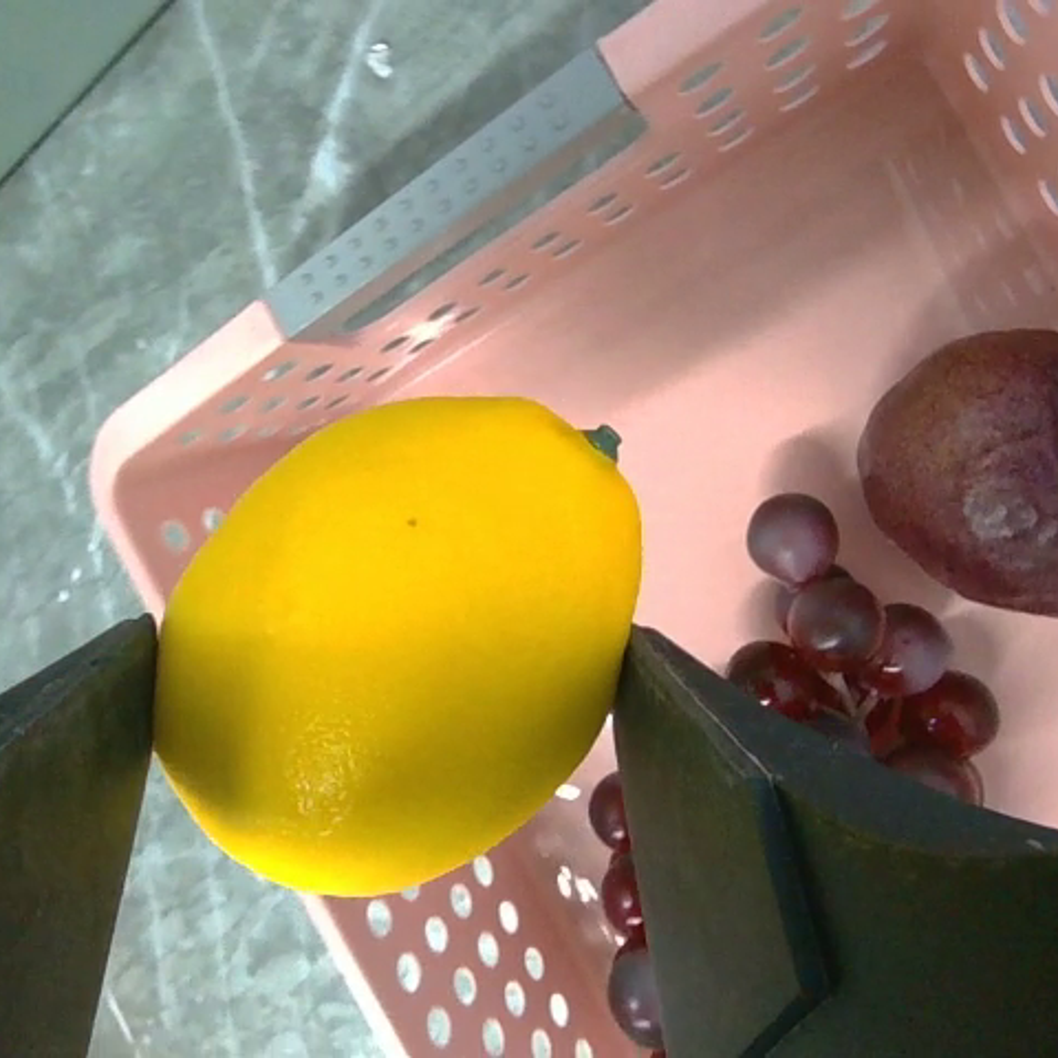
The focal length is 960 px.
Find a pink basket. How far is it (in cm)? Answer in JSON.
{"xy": [922, 170], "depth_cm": 21.6}
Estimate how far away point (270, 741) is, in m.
0.12
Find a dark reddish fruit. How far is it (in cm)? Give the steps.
Position in the image: (765, 671)
Opposite edges: (738, 650), (826, 709)
Apparent size = √((826 − 738)² + (709 − 650)²) = 106 px
Real size ≈ 2.4 cm
Distance = focal length × real size / apparent size = 960 × 2.4 / 106 = 21.7 cm
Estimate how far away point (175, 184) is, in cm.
29.4
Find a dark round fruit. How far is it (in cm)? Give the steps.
Position in the image: (1026, 441)
Opposite edges: (1030, 331), (1030, 611)
Apparent size = 611 − 331 = 280 px
Real size ≈ 5.4 cm
Distance = focal length × real size / apparent size = 960 × 5.4 / 280 = 18.5 cm
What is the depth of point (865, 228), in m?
0.22
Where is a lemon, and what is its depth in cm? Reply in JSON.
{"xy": [395, 629], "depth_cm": 12.1}
